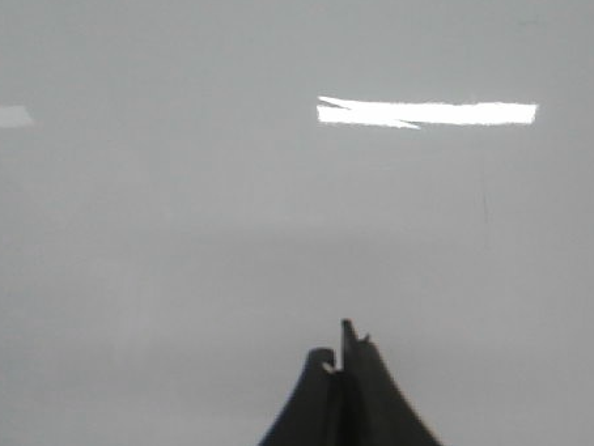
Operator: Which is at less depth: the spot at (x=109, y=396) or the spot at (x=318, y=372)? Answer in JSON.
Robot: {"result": "spot at (x=318, y=372)"}
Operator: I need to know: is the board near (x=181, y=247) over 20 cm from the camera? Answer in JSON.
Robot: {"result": true}
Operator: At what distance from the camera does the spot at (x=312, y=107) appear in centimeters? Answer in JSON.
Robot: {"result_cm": 34.6}
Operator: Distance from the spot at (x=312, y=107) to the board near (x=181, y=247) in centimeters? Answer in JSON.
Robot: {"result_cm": 10.6}
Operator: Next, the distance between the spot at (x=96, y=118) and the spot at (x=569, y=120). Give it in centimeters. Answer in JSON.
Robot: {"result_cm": 25.4}
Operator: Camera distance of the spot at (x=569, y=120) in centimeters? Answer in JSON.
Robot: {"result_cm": 32.9}
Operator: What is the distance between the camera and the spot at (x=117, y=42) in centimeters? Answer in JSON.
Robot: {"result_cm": 35.8}
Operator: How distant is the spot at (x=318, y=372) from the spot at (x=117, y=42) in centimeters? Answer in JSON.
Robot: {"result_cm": 30.2}
